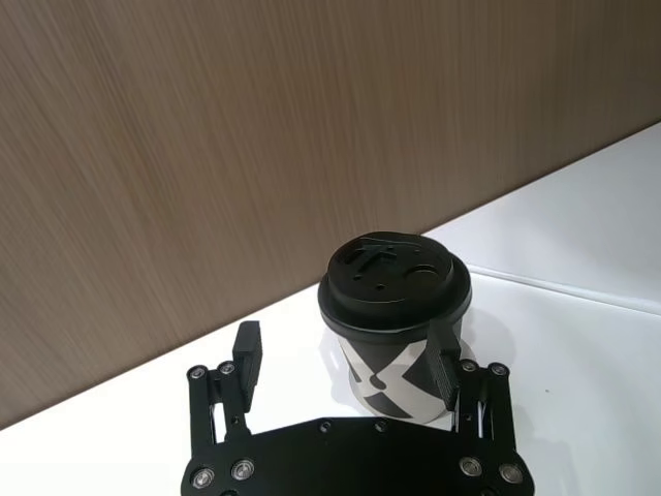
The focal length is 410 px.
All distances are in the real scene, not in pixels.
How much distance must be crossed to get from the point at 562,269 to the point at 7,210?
44.9 cm

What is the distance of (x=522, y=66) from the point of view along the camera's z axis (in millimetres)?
466

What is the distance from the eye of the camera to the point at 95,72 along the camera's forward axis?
279 millimetres

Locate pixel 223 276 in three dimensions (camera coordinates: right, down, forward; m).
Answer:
(-0.099, 0.032, 0.373)

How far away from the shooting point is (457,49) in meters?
0.415

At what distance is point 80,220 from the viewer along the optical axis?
30.3cm

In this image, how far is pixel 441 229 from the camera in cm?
47.5

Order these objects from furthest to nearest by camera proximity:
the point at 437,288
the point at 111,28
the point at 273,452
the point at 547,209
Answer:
1. the point at 547,209
2. the point at 111,28
3. the point at 437,288
4. the point at 273,452

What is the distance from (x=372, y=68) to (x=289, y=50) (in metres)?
0.083

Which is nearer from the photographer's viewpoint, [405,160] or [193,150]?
[193,150]

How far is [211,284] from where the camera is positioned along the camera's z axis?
0.370 meters

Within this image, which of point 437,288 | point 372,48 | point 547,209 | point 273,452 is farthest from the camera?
point 547,209

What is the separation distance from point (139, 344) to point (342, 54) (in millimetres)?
313

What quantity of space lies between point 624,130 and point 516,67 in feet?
0.930

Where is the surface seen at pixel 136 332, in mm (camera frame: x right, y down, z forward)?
(-169, 78, 351)

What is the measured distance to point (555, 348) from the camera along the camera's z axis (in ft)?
0.961

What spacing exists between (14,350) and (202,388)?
0.260 m

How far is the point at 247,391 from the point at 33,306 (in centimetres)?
25.0

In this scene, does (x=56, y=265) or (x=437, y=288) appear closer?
(x=437, y=288)

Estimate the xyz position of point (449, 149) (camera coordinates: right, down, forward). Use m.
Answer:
(0.132, -0.103, 0.454)

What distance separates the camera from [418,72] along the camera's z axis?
403 mm

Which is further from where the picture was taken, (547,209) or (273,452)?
(547,209)

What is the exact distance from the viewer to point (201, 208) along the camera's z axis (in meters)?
0.344
